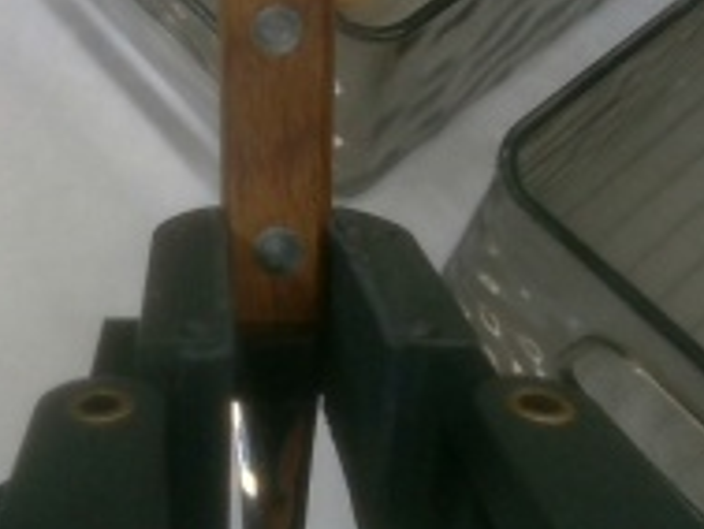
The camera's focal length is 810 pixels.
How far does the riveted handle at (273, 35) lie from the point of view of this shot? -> Approx. 8.3 cm.
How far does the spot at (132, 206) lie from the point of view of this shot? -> Approx. 22.0 cm.
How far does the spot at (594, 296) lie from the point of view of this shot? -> Approx. 15.0 cm.
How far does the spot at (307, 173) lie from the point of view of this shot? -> Approx. 8.5 cm.
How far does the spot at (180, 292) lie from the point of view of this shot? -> Approx. 7.8 cm.
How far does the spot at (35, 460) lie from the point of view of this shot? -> Approx. 5.9 cm.
